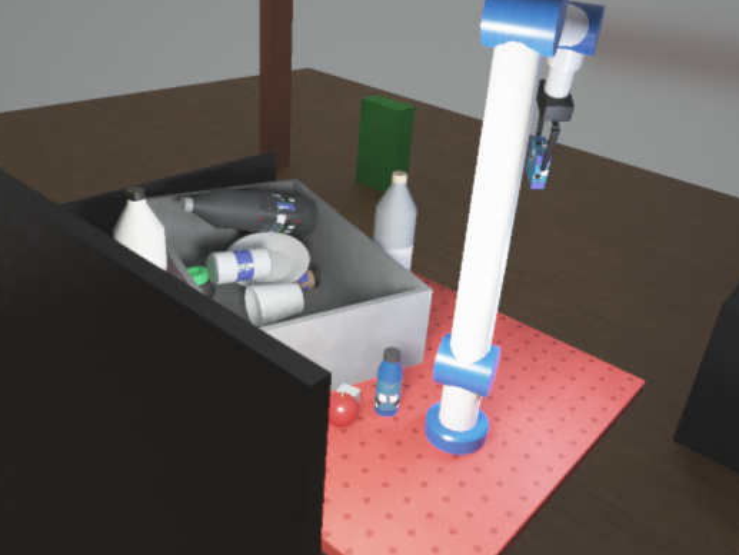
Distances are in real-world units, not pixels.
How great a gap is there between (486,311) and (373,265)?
0.448 meters

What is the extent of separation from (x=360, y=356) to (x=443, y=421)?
0.676 ft

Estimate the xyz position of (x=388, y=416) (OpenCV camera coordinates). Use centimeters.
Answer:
(3.3, 24.8, 122.8)

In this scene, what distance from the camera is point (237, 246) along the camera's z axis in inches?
62.01

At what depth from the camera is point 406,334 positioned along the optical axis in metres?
1.315

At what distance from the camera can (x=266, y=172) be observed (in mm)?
1922

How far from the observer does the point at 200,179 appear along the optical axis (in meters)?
1.760

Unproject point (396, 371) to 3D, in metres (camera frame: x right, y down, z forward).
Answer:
(0.047, 0.161, 1.187)

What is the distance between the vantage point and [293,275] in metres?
1.525

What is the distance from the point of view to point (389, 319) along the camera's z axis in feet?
4.176

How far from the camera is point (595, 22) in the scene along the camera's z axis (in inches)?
44.63

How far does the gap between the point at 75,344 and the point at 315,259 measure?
40.47 inches

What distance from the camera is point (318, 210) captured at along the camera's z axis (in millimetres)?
1629

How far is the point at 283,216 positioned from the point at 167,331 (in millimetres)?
1029

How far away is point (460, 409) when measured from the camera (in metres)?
1.135

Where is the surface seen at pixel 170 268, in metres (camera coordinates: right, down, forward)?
(-0.382, -0.018, 1.344)

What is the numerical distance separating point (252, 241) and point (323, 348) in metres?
0.468
